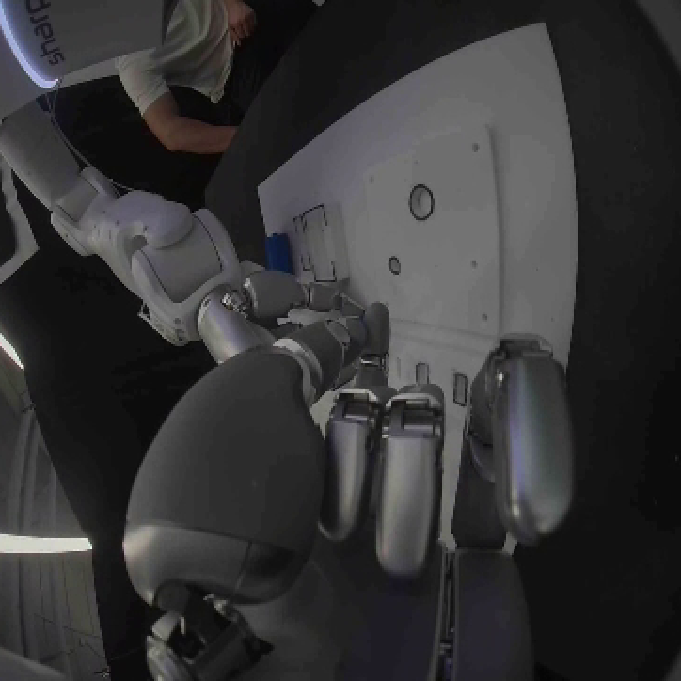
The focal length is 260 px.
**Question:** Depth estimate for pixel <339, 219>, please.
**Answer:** approx. 9.9 in

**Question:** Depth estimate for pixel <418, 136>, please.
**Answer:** approx. 6.6 in

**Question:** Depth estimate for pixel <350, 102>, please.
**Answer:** approx. 7.9 in

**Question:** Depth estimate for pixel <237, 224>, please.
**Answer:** approx. 18.2 in

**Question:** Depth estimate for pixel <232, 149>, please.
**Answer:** approx. 15.7 in

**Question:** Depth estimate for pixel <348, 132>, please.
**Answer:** approx. 8.4 in

